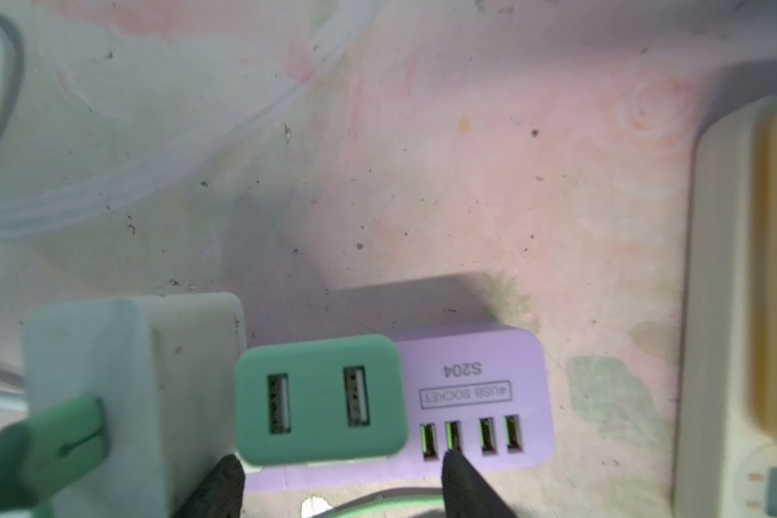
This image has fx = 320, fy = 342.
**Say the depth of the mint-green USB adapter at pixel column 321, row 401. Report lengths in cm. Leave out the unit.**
7.8

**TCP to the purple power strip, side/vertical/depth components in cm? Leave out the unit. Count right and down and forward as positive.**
(5.0, -0.4, 3.0)

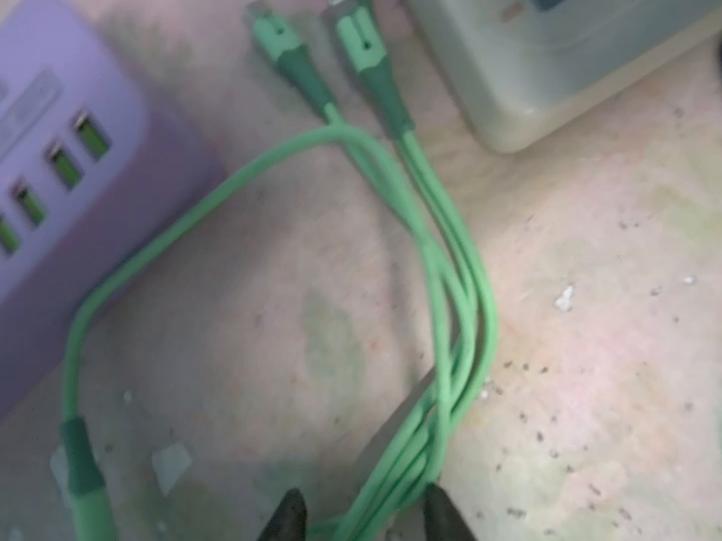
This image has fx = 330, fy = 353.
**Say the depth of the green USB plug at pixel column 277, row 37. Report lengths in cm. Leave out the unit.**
10.0

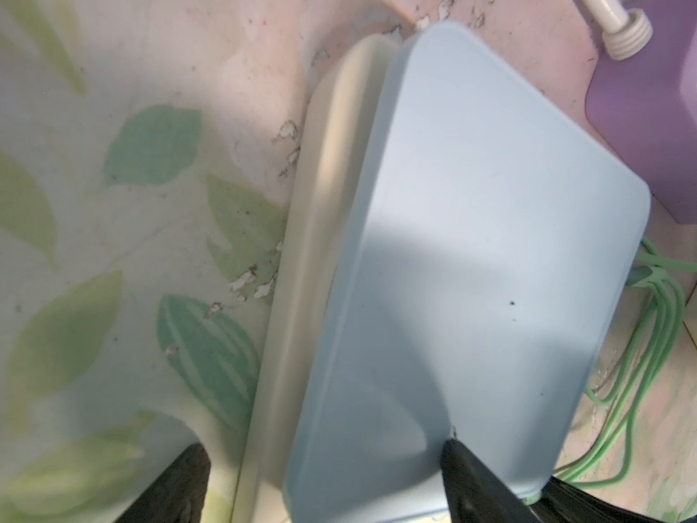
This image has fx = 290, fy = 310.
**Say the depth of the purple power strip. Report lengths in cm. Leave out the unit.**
12.8

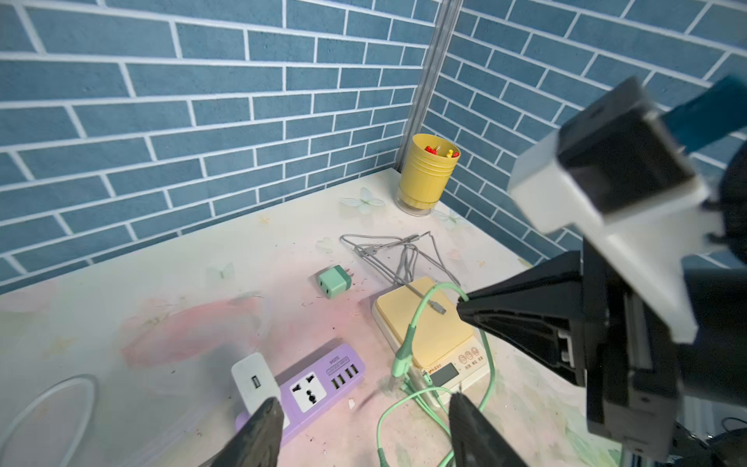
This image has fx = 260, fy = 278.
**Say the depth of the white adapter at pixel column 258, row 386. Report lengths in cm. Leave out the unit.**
26.0

